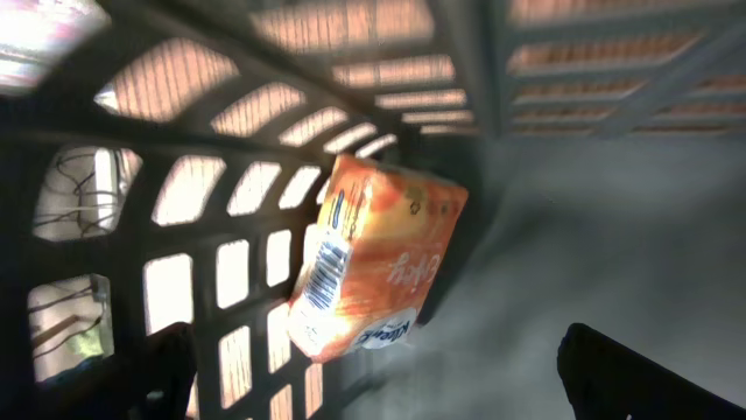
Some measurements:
Is the axis the gripper points along more than 5 cm away from the orange box at (392,208)? Return a boolean. false
How should the orange box at (392,208) be displaced, using the camera's left/right, up/down and forward/back directions, so that it sits where the barcode at (332,257) is? [cm] No need to be exact. left 2, then down 2, then forward 1
